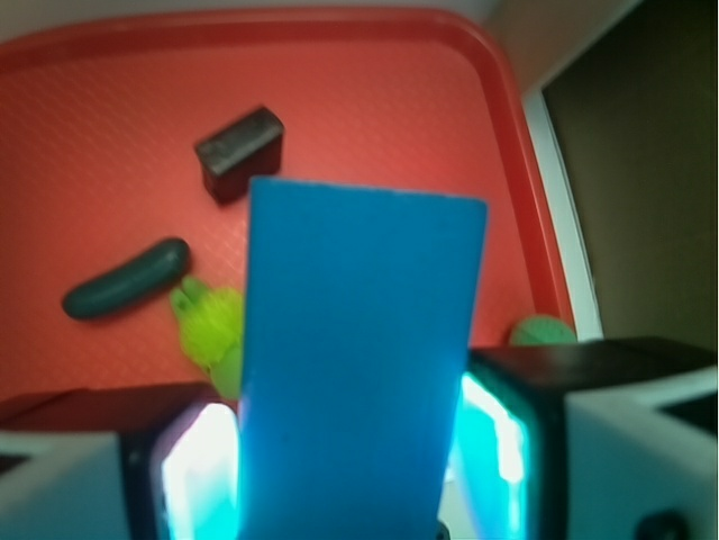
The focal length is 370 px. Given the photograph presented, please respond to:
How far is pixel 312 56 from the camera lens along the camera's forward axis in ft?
0.88

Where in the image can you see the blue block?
[356,372]

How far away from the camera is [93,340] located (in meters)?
0.22

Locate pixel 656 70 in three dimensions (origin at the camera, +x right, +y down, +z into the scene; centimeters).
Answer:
(20.2, -13.1, 21.1)

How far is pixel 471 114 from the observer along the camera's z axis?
28.5 cm

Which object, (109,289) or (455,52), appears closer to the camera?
(109,289)

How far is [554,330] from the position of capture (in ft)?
0.78

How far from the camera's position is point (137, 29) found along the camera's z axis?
0.772 feet

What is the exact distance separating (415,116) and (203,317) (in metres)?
0.21

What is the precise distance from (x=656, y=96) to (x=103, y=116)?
363 millimetres

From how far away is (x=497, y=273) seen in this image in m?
0.27

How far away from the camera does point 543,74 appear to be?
0.26m

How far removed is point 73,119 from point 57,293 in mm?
115

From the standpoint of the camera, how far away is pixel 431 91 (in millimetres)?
281

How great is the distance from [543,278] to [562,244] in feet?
0.15

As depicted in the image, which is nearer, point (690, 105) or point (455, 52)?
point (690, 105)

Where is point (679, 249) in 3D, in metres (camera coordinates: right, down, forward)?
(0.220, -0.017, 0.222)
